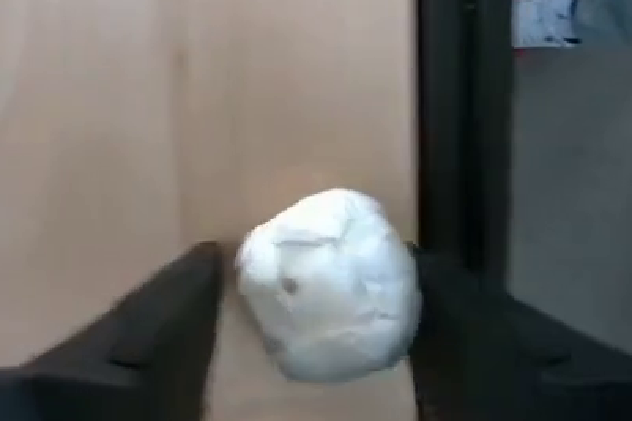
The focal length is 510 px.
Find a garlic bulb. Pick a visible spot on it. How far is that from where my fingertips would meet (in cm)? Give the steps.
Where the fingertips would meet: pixel (312, 268), depth: about 11.0 cm
Garlic bulb: pixel (328, 284), depth: about 8.8 cm
Ahead = object depth - fingertip depth = 8.8 - 11.0 = -2.2 cm
Right of the fingertips: about 0.1 cm
Down from the fingertips: about -0.1 cm
Straight-line distance = sqrt(ahead^2 + right^2 + down^2) = sqrt((-2.2)^2 + 0.1^2 + (-0.1)^2) = 2.2 cm
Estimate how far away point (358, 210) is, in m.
0.093
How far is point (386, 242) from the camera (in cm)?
9.1
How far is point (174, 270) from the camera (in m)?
0.090
